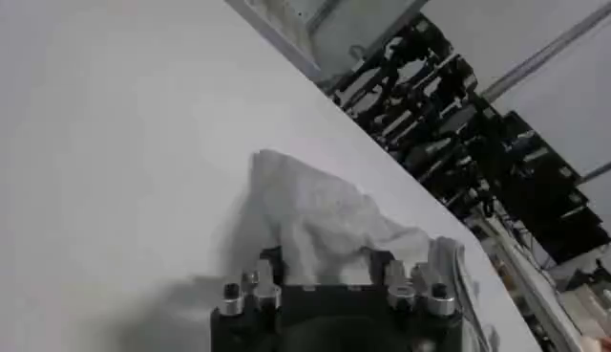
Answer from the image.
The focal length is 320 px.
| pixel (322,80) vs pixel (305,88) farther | pixel (322,80) |
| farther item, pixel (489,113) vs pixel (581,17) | pixel (581,17) |
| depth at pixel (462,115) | 1.46 meters |
